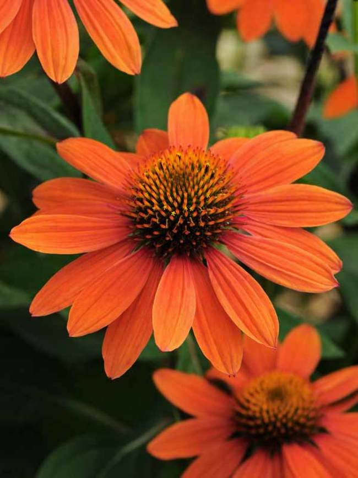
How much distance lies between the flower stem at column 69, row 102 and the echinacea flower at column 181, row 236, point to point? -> 6.1 centimetres
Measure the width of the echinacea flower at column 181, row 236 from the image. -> 8.5 centimetres
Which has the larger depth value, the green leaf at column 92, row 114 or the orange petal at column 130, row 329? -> The green leaf
